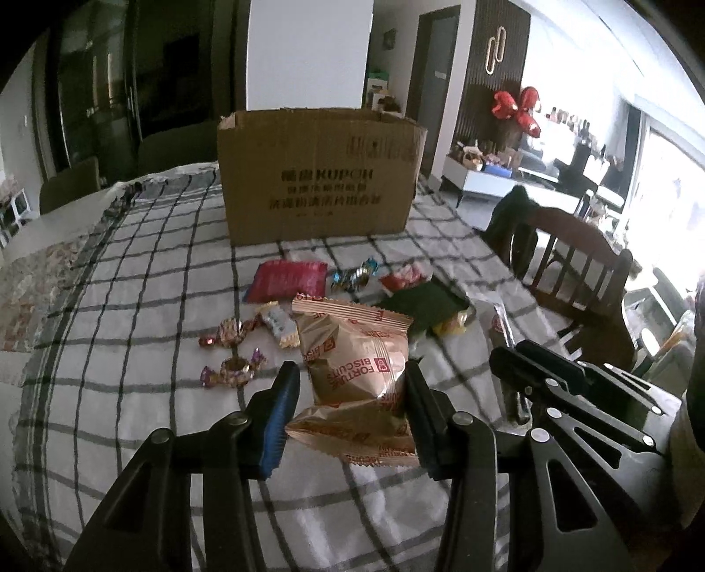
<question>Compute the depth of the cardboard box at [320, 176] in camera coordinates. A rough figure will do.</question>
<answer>27 centimetres</answer>
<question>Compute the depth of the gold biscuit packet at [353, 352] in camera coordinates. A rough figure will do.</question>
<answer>10 centimetres</answer>
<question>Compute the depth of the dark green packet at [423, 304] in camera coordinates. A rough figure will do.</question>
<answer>24 centimetres</answer>
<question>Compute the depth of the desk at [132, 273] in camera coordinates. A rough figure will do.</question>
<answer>27 centimetres</answer>
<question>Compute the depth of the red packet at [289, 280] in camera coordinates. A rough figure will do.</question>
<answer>25 centimetres</answer>
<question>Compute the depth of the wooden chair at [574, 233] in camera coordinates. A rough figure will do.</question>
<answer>40 centimetres</answer>
